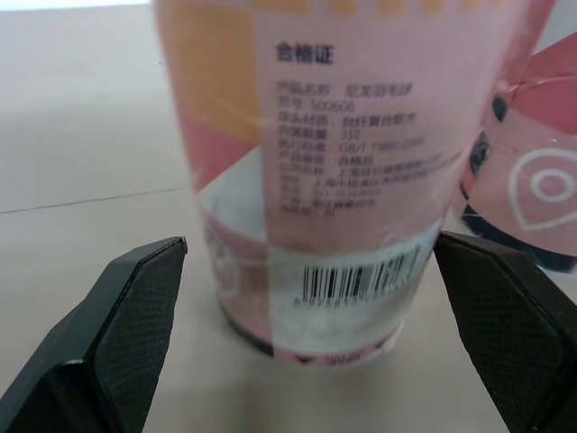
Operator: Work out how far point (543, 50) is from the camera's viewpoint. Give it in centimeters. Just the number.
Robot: 9.6
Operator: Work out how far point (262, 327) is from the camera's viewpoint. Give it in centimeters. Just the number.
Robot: 9.3
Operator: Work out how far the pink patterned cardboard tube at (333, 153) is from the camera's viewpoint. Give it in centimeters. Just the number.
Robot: 5.6
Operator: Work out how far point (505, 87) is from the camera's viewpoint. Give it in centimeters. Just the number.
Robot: 10.9
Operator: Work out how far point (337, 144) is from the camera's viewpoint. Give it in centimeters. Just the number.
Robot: 5.5
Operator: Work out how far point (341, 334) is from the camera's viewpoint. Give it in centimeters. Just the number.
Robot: 8.9
